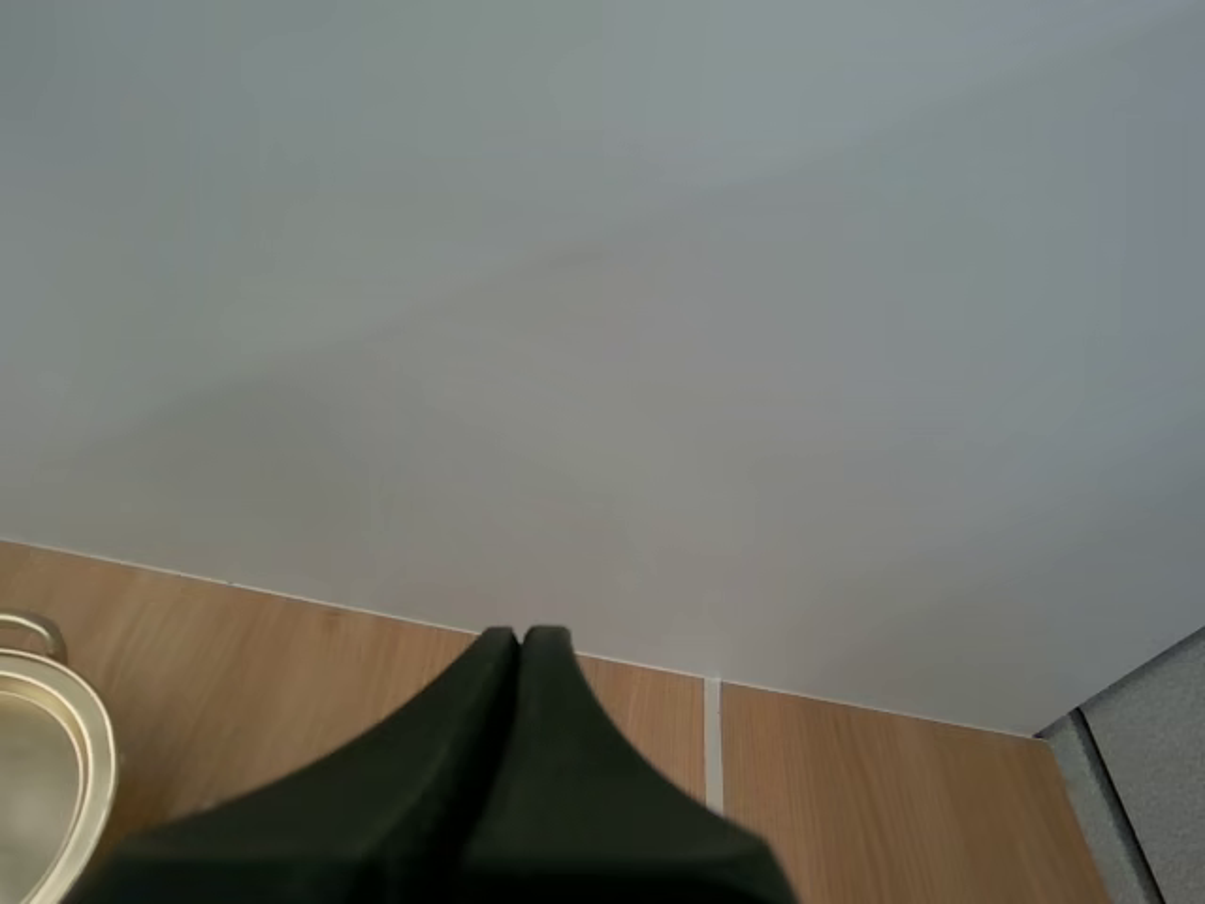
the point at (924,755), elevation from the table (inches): 0.0
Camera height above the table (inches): 18.1
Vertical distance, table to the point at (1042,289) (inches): 13.6
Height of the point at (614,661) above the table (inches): 0.0
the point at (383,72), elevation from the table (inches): 14.4
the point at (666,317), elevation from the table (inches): 11.5
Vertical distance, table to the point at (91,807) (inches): 2.8
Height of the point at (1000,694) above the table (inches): 1.9
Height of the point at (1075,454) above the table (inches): 10.6
